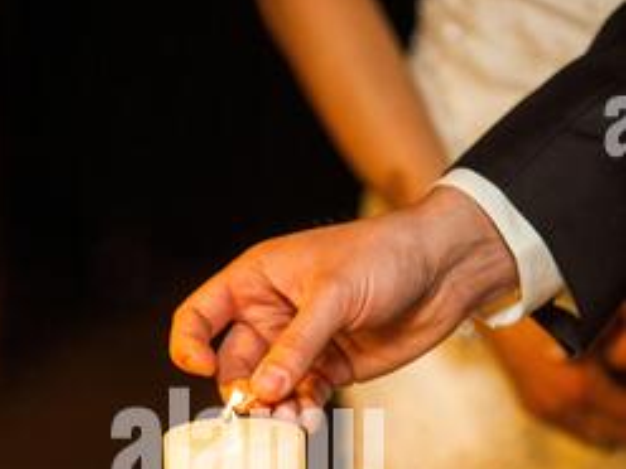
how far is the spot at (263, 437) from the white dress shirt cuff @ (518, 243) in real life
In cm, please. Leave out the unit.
31
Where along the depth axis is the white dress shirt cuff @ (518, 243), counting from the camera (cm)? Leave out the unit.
139
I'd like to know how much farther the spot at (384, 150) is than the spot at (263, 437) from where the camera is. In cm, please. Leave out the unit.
61
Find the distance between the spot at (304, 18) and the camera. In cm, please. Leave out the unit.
177
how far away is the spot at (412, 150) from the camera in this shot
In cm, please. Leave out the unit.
173
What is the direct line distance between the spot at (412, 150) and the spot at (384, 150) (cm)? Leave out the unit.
2
